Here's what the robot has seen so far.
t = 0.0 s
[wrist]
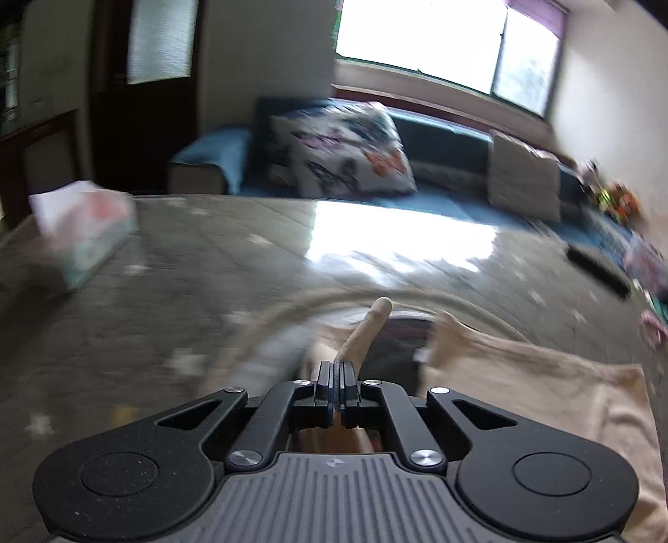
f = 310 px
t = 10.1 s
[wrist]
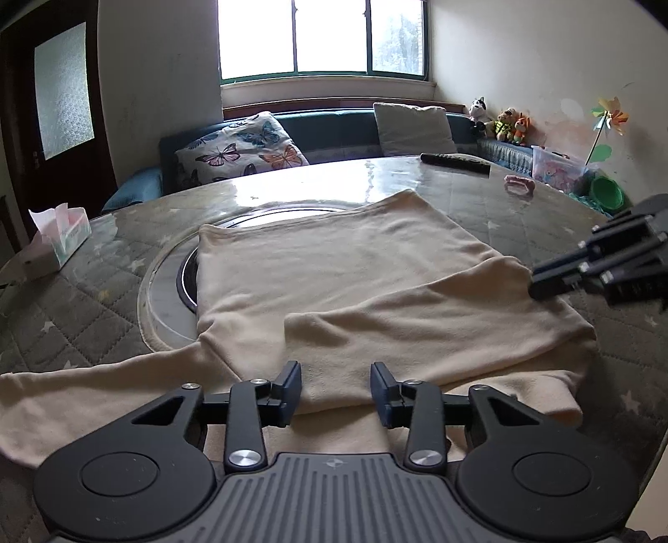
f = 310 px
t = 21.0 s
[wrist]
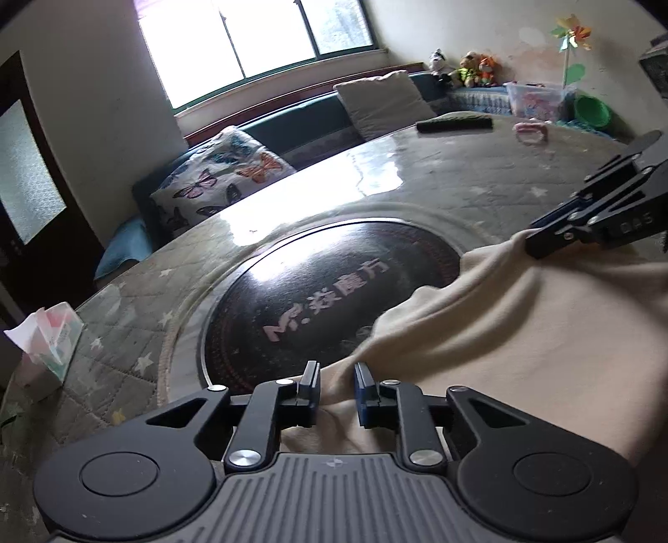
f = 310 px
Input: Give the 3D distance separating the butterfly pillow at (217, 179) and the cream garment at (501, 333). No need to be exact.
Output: I'd say 145 centimeters.
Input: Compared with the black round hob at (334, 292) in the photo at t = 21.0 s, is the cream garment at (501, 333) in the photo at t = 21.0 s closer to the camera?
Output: Yes.
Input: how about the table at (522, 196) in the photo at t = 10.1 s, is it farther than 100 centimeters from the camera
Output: No.
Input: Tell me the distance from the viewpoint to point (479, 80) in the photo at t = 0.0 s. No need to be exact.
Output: About 198 centimeters.
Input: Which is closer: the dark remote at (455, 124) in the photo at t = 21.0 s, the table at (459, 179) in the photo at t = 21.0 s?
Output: The table is nearer.
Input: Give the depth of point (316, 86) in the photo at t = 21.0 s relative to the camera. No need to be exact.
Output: 203 centimeters, roughly.
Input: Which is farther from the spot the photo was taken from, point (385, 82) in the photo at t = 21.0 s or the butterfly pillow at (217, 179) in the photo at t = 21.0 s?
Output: Point (385, 82) in the photo at t = 21.0 s, it's more distant.
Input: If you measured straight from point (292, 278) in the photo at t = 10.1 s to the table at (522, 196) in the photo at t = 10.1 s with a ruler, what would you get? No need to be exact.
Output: That's roughly 45 centimeters.
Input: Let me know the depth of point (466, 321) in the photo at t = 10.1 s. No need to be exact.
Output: 20 centimeters from the camera.
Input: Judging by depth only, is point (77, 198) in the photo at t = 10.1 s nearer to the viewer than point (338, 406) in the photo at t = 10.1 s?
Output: No.
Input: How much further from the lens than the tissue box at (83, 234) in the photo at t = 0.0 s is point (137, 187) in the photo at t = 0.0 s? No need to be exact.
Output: That's about 155 centimeters.
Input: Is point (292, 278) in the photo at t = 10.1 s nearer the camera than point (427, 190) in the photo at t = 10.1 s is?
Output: Yes.
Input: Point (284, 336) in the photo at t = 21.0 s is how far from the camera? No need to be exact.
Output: It's 23 centimeters away.
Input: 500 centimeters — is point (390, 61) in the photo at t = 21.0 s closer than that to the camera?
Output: Yes.
